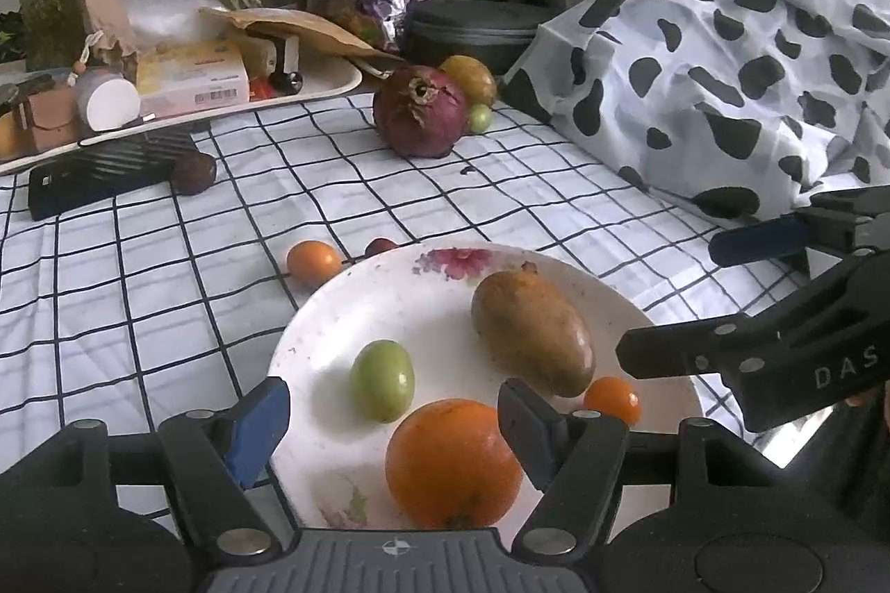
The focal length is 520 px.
For someone facing the camera, would it be right to tell them the brown mango is on their left compared to the green fruit near 381,379?
(A) no
(B) yes
B
Counting the green fruit near 381,379 and the brown mango, how many lie further left in the image than the brown mango: one or none?
(A) one
(B) none
A
